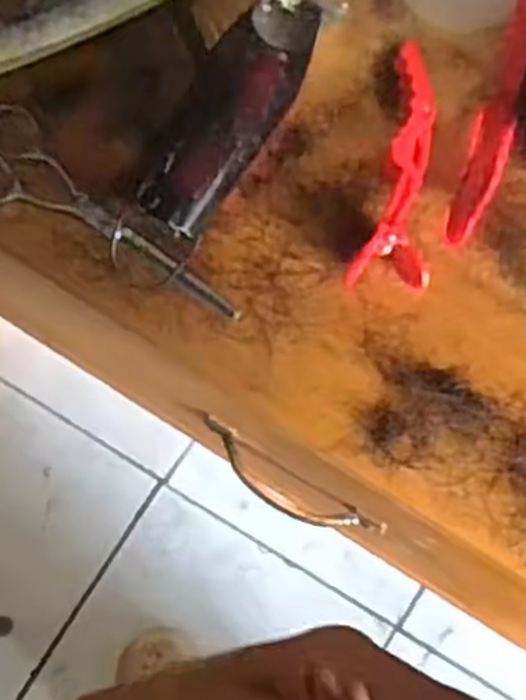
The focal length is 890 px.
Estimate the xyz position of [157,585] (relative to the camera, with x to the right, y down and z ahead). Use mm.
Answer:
(-150, 337, 1241)

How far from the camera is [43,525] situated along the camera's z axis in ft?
4.114

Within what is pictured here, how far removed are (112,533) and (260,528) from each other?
21.5 centimetres

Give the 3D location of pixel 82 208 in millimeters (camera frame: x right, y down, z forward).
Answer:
(-80, -60, 409)

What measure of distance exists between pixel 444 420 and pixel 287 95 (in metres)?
0.150

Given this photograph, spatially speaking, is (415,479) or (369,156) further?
(369,156)

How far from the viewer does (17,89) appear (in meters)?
0.427

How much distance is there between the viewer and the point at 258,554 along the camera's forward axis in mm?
1250

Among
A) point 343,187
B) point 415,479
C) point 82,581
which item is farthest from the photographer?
point 82,581

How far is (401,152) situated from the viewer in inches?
15.95

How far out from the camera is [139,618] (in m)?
1.232

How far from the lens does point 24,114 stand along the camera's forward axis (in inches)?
16.72

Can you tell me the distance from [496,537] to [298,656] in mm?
138

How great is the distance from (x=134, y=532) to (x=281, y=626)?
0.252 m

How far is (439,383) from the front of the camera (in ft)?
1.281

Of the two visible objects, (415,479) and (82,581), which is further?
(82,581)

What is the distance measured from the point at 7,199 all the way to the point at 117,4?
9.6 centimetres

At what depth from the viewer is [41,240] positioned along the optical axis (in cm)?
41.6

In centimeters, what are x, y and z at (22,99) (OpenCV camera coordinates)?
(-10.9, -10.9, 42.6)

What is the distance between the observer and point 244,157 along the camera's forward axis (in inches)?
15.53

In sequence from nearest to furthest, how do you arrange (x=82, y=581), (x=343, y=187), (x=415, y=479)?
(x=415, y=479), (x=343, y=187), (x=82, y=581)

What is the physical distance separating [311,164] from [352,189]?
0.022 meters
